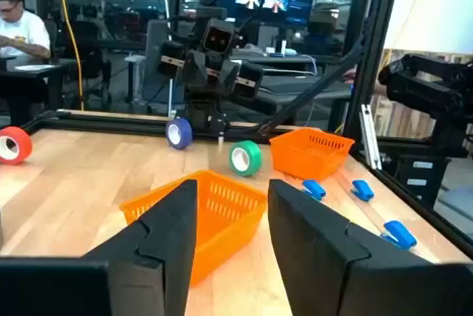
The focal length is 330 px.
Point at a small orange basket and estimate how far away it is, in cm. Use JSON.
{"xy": [232, 204], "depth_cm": 43.4}
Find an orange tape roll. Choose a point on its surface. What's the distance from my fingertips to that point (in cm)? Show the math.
Where the fingertips would meet: pixel (231, 194), depth: about 11.0 cm
Orange tape roll: pixel (13, 154), depth: about 55.9 cm
Ahead = object depth - fingertip depth = 55.9 - 11.0 = 44.9 cm
Right of the fingertips: about -33.0 cm
Down from the fingertips: about 1.3 cm
Total distance = sqrt(ahead^2 + right^2 + down^2) = sqrt(44.9^2 + (-33.0)^2 + 1.3^2) = 55.7 cm
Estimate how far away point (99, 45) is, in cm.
337.1
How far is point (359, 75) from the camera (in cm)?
72.2
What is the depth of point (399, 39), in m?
2.846
